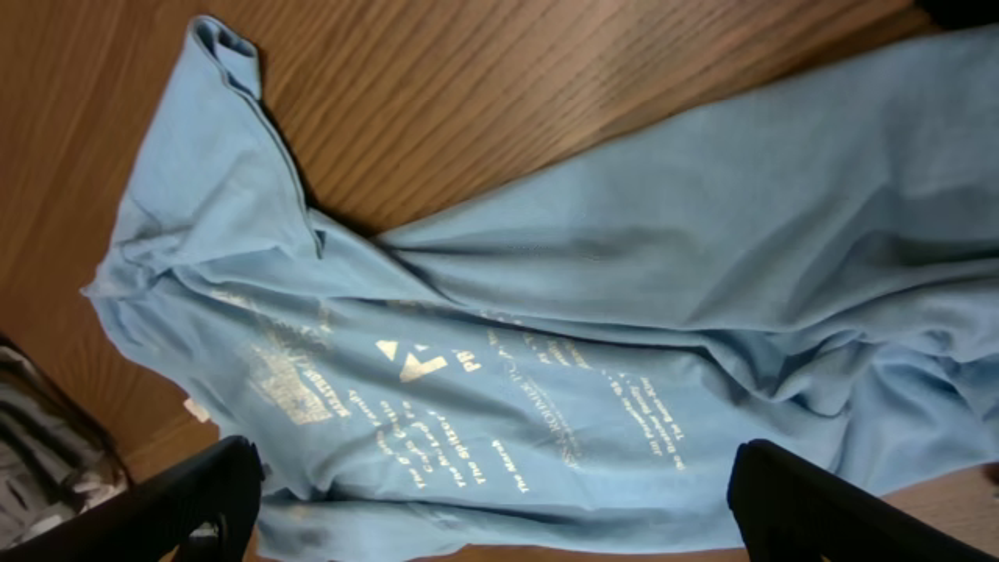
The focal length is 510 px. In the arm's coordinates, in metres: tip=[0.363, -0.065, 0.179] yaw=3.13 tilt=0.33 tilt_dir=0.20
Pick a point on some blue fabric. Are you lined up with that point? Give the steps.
Blue fabric: pixel (497, 375)
Where the gripper would land: (618, 182)
Error right in the picture ≈ -0.061 m
Error up in the picture ≈ -0.136 m
Picture right, in the arm's axes = (cos(yaw), sin(yaw)) = (cos(3.13), sin(3.13)) = (-1.000, 0.012)
Picture up, in the arm's axes = (-sin(yaw), cos(yaw)) = (-0.012, -1.000)
Move = error right × picture right + error up × picture up = -0.061 × (-1.000, 0.012) + (-0.136) × (-0.012, -1.000) = (0.063, 0.135) m
New position = tip + move = (0.363, -0.065) + (0.063, 0.135) = (0.426, 0.070) m
Distance to move = √(0.063² + 0.135²) = 0.149 m
Lined up (within 0.02 m)? 0.149 ≥ 0.02, so no
